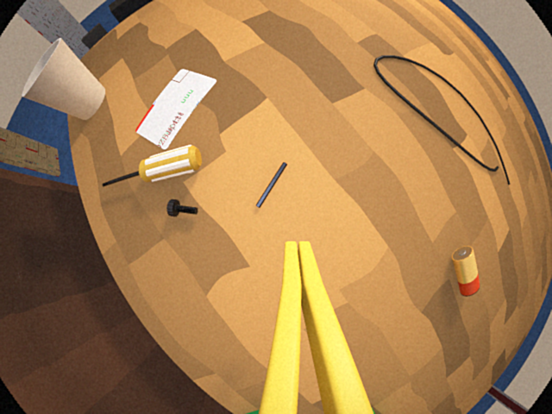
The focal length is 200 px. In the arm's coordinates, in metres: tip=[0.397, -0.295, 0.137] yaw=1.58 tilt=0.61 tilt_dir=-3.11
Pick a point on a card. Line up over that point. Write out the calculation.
Card: pixel (173, 107)
Going straight down, the gripper lands at: (289, 242)
Error right in the image ≈ -0.112 m
Error up in the image ≈ 0.128 m
Image right, in the arm's axes = (cos(yaw), sin(yaw)) = (cos(1.58), sin(1.58)) = (-0.009, 1.000)
Image up, in the arm's axes = (-sin(yaw), cos(yaw)) = (-1.000, -0.009)
Move = error right × image right + error up × image up = -0.112 × (-0.009, 1.000) + 0.128 × (-1.000, -0.009) = (-0.127, -0.113) m
New position = tip + move = (0.397, -0.295) + (-0.127, -0.113) = (0.270, -0.408) m
Length of the move = √((-0.127)² + (-0.113)²) = 0.170 m
Lined up before moving (within 0.02 m)? 0.170 ≥ 0.02, so no
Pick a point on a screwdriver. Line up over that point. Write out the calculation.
Screwdriver: pixel (166, 165)
Going straight down, the gripper lands at: (289, 242)
Error right in the image ≈ -0.097 m
Error up in the image ≈ 0.060 m
Image right, in the arm's axes = (cos(yaw), sin(yaw)) = (cos(1.58), sin(1.58)) = (-0.009, 1.000)
Image up, in the arm's axes = (-sin(yaw), cos(yaw)) = (-1.000, -0.009)
Move = error right × image right + error up × image up = -0.097 × (-0.009, 1.000) + 0.060 × (-1.000, -0.009) = (-0.059, -0.098) m
New position = tip + move = (0.397, -0.295) + (-0.059, -0.098) = (0.338, -0.393) m
Length of the move = √((-0.059)² + (-0.098)²) = 0.114 m
Lined up before moving (within 0.02 m)? 0.114 ≥ 0.02, so no
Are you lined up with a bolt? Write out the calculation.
Bolt: pixel (176, 208)
Going straight down, the gripper lands at: (289, 242)
Error right in the image ≈ -0.091 m
Error up in the image ≈ 0.027 m
Image right, in the arm's axes = (cos(yaw), sin(yaw)) = (cos(1.58), sin(1.58)) = (-0.009, 1.000)
Image up, in the arm's axes = (-sin(yaw), cos(yaw)) = (-1.000, -0.009)
Move = error right × image right + error up × image up = -0.091 × (-0.009, 1.000) + 0.027 × (-1.000, -0.009) = (-0.026, -0.091) m
New position = tip + move = (0.397, -0.295) + (-0.026, -0.091) = (0.371, -0.386) m
Length of the move = √((-0.026)² + (-0.091)²) = 0.095 m
Lined up (within 0.02 m)? 0.095 ≥ 0.02, so no
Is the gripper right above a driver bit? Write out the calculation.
Driver bit: pixel (271, 185)
Going straight down, the gripper lands at: (289, 242)
Error right in the image ≈ -0.015 m
Error up in the image ≈ 0.045 m
Image right, in the arm's axes = (cos(yaw), sin(yaw)) = (cos(1.58), sin(1.58)) = (-0.009, 1.000)
Image up, in the arm's axes = (-sin(yaw), cos(yaw)) = (-1.000, -0.009)
Move = error right × image right + error up × image up = -0.015 × (-0.009, 1.000) + 0.045 × (-1.000, -0.009) = (-0.045, -0.015) m
New position = tip + move = (0.397, -0.295) + (-0.045, -0.015) = (0.352, -0.310) m
Length of the move = √((-0.045)² + (-0.015)²) = 0.047 m
Lined up (within 0.02 m)? 0.047 ≥ 0.02, so no
